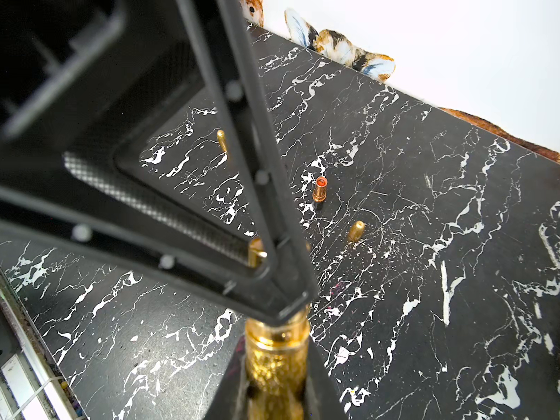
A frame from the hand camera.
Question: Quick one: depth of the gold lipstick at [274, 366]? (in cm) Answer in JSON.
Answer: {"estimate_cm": 6.5}

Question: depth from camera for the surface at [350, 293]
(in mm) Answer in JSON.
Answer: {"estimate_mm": 327}

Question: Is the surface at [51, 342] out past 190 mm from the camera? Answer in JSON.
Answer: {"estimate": true}

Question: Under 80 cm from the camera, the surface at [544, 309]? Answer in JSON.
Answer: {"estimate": true}

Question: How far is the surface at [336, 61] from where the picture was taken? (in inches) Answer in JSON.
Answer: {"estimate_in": 20.9}

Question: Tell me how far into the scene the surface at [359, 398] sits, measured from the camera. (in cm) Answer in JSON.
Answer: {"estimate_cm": 27.7}

